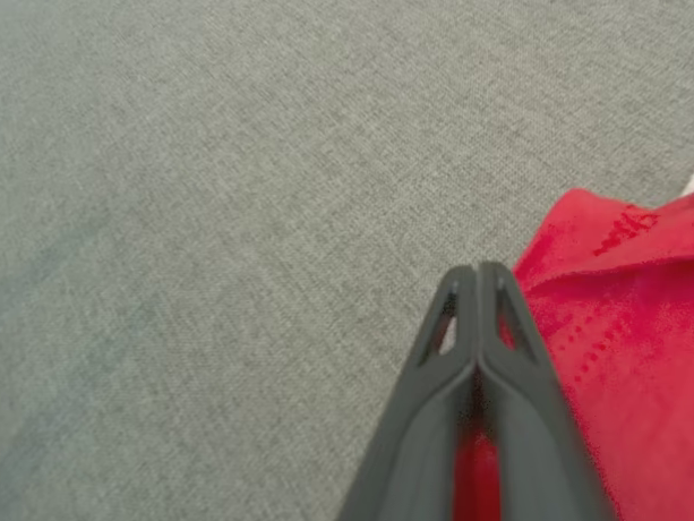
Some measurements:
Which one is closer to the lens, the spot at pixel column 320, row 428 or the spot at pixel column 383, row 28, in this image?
That would be the spot at pixel column 320, row 428.
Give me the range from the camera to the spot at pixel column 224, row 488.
I'd estimate 14 cm.
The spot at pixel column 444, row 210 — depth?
The camera is 15 cm from the spot at pixel column 444, row 210.
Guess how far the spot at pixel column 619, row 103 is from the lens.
About 15 cm.
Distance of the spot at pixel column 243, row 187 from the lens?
Maybe 19 cm.
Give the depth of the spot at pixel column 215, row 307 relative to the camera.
About 17 cm.
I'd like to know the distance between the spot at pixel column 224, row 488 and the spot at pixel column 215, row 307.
roughly 5 cm
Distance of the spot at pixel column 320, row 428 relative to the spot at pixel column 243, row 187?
Looks like 8 cm.
